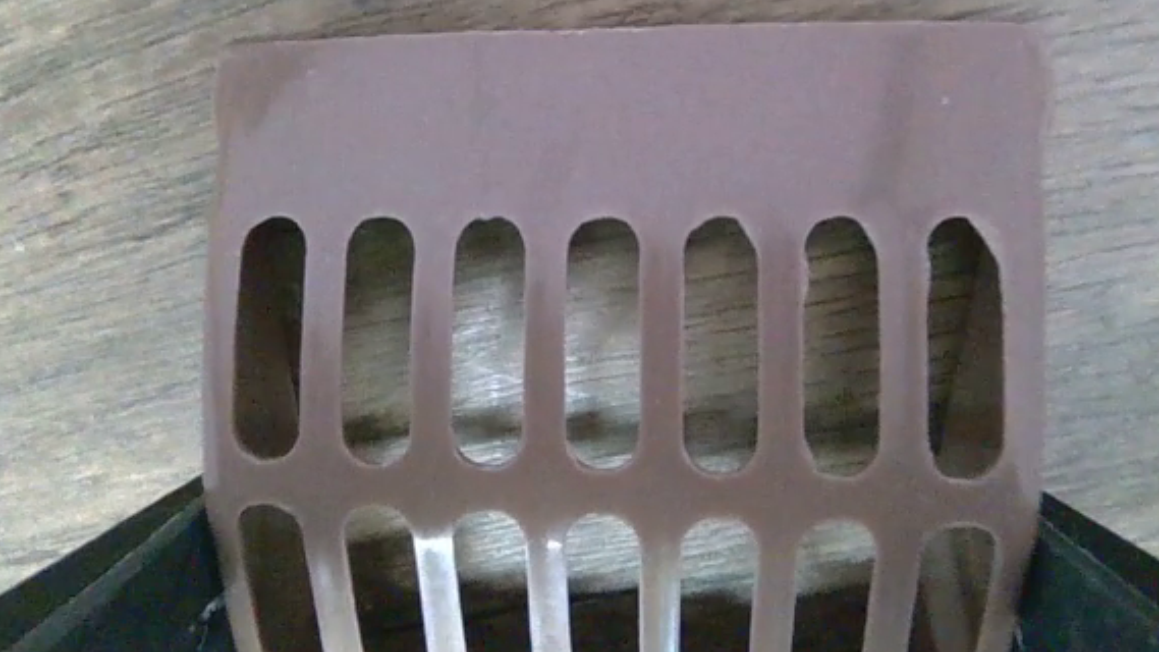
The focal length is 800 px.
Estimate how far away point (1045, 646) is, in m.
0.079
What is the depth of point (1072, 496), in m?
0.096
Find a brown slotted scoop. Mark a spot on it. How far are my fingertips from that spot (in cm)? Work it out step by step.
Where the fingertips would meet: pixel (607, 515), depth: about 9.5 cm
Brown slotted scoop: pixel (895, 135), depth: about 7.3 cm
Forward = object depth - fingertip depth = 7.3 - 9.5 = -2.2 cm
Right of the fingertips: about 2.6 cm
Down from the fingertips: about -4.3 cm
Total distance = sqrt(forward^2 + right^2 + down^2) = sqrt((-2.2)^2 + 2.6^2 + (-4.3)^2) = 5.5 cm
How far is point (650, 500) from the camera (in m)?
0.076
